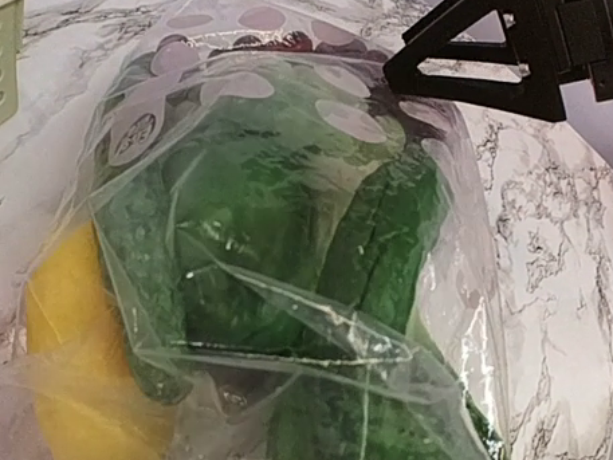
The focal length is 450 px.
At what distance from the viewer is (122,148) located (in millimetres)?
163

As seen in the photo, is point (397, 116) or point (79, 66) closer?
point (397, 116)

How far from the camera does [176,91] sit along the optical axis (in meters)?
0.181

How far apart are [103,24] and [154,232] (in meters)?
0.244

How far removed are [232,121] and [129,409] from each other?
0.352 feet

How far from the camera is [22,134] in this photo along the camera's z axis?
0.725 feet

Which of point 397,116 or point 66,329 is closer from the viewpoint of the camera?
point 66,329

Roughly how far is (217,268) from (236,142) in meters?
0.051

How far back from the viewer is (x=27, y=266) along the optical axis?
0.609 feet

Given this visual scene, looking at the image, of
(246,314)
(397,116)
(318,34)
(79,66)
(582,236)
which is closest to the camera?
(246,314)

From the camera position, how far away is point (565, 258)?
13.52 inches

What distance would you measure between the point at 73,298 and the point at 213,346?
0.179 feet

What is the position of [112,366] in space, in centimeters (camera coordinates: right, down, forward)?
(-6.2, 4.2, 13.0)

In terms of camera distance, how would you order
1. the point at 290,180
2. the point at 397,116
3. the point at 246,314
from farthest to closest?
the point at 397,116
the point at 290,180
the point at 246,314

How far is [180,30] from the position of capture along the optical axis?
9.09 inches

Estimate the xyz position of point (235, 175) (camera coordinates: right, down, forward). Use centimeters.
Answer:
(-2.4, -1.8, 15.0)

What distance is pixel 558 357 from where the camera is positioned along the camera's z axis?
27.6 cm

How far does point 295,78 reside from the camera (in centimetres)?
19.5

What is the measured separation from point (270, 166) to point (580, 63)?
0.422 feet

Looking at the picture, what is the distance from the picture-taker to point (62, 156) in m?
0.224

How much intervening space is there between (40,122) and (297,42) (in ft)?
0.505

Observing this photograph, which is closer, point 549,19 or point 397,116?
point 549,19

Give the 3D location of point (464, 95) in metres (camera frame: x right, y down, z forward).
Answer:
(0.067, -0.059, 0.182)
